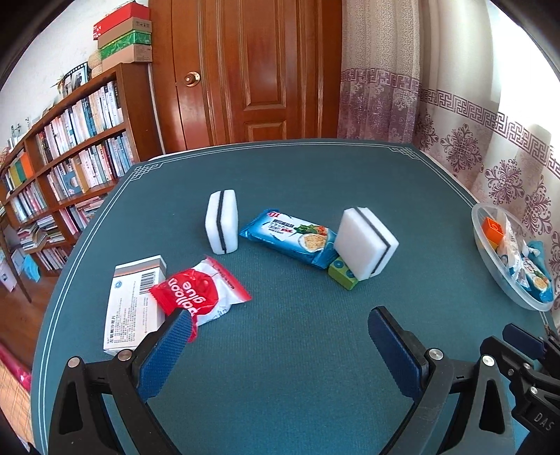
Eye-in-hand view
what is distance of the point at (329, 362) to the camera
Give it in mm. 150 millimeters.
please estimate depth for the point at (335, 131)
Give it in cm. 90.7 centimeters.
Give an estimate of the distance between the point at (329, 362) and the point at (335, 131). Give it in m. 1.019 meters.
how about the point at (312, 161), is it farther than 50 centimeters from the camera No.
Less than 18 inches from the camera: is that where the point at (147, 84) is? No.
